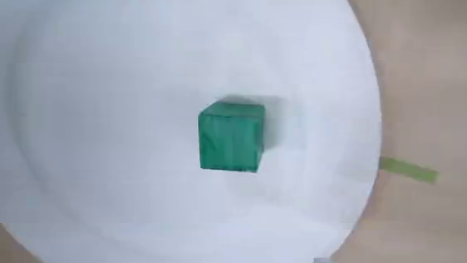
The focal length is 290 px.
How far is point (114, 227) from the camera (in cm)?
14.1
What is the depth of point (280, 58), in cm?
10.2
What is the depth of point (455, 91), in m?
0.107
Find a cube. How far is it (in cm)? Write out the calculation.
Location: (231, 136)
Edge pixels: (199, 134), (263, 138)
Apparent span = √((263 - 199)² + (138 - 134)²) = 64 px
Actual span ≈ 2.1 cm
Distance from the camera = focal length · actual span / apparent span = 290 · 2.1 / 64 = 9.5 cm
